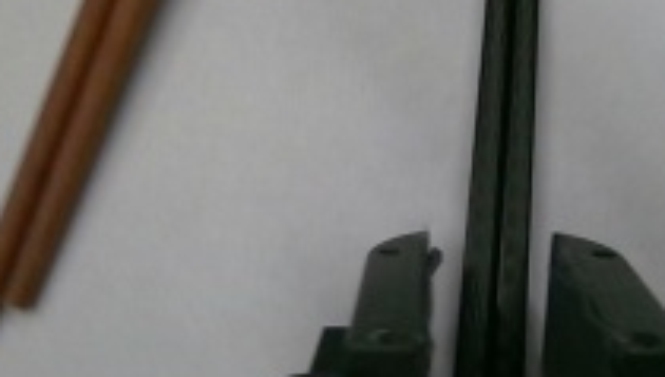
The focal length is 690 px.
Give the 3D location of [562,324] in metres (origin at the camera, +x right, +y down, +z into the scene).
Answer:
(0.028, 0.017, 0.081)

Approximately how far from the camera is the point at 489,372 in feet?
0.283

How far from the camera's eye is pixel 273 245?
0.119 meters

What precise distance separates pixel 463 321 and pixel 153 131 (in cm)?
6.9

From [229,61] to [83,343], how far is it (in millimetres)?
56

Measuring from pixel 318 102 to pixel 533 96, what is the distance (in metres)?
0.039

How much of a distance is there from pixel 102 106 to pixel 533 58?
0.077 metres

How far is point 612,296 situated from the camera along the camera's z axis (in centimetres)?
7.4

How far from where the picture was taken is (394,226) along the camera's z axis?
4.62 inches

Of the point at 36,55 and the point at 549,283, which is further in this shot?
the point at 36,55

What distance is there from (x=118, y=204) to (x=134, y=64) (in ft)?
0.090

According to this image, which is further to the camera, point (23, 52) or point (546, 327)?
point (23, 52)

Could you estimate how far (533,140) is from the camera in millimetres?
118

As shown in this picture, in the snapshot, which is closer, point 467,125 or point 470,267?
point 470,267

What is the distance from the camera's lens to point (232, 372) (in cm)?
11.2

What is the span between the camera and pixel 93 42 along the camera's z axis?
0.432 feet

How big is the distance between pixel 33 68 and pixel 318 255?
0.065 metres

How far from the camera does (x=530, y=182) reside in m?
0.110

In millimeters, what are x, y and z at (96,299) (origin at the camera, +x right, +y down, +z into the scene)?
(-39, 19, 120)

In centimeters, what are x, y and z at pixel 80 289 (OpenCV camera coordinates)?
(-4.2, 1.7, 12.1)

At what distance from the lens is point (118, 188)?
12.6cm
